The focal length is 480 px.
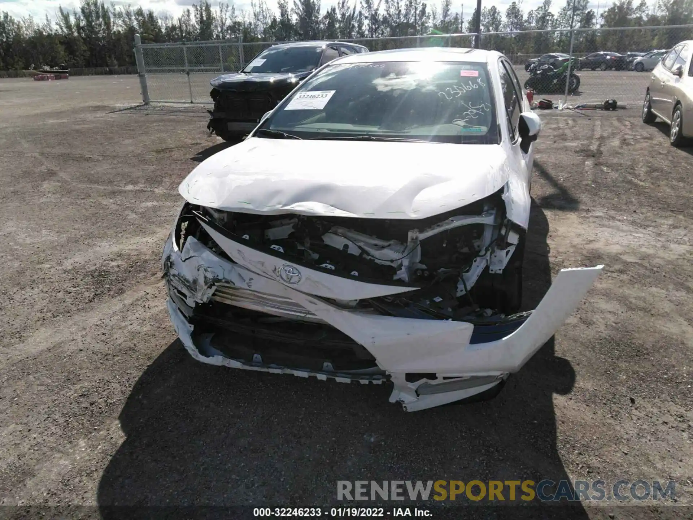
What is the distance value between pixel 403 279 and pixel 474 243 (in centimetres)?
46

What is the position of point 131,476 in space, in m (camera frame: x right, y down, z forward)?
(-1.03, 1.04, 2.29)

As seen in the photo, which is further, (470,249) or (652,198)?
(652,198)

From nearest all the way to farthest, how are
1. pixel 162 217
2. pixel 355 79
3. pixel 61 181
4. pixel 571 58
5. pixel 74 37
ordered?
pixel 355 79 → pixel 162 217 → pixel 61 181 → pixel 571 58 → pixel 74 37

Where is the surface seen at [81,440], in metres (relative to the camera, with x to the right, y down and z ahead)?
(-1.41, 0.96, 2.53)

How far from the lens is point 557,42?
14.1 meters

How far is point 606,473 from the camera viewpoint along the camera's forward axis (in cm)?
227

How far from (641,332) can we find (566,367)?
78cm

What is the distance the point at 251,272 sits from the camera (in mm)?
2459

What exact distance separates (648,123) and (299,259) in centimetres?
1118

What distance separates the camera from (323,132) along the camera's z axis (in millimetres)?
3488

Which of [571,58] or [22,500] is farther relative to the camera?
[571,58]

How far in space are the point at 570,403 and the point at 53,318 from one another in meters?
3.68

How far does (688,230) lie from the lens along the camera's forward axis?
4996mm

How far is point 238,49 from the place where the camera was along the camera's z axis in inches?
581

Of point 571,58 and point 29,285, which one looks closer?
point 29,285

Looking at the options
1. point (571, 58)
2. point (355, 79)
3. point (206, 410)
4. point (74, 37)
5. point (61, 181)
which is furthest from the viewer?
point (74, 37)

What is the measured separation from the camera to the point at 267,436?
8.27 feet

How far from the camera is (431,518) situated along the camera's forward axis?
2100mm

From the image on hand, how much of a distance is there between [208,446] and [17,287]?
2.79m

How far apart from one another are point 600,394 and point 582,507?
2.76 feet

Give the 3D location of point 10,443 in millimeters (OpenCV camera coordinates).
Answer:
(-1772, 969, 2508)

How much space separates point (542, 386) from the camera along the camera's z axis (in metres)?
2.86
